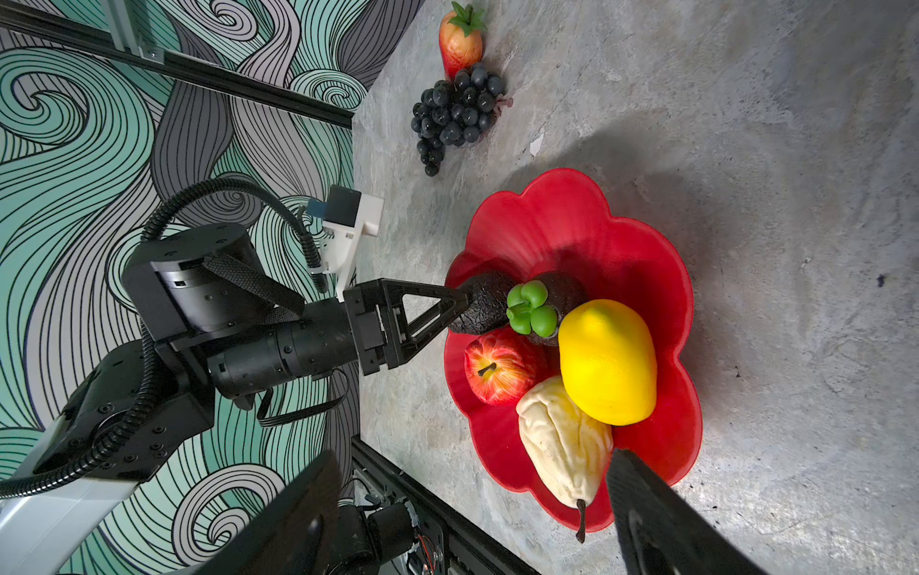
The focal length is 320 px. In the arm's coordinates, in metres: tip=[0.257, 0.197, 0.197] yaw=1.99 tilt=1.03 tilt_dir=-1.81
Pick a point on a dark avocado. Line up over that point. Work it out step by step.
Dark avocado: at (486, 304)
Spot straight below the gripper: (675, 391)
Offset right in the picture ≈ -0.153 m
Offset up in the picture ≈ 0.050 m
Picture right, in the arm's axes = (cos(yaw), sin(yaw)) = (cos(1.99), sin(1.99)) = (-0.407, 0.913)
Picture up, in the arm's axes = (-sin(yaw), cos(yaw)) = (-0.913, -0.407)
Move = offset right × picture right + offset up × picture up = -0.153 × (-0.407, 0.913) + 0.050 × (-0.913, -0.407) = (0.017, -0.160) m
Target = tip + move = (0.257, 0.197) + (0.017, -0.160) = (0.274, 0.037) m
Distance to move = √(0.017² + (-0.160)²) = 0.161 m
Lined up before the move (within 0.02 m)? 0.161 ≥ 0.02, so no
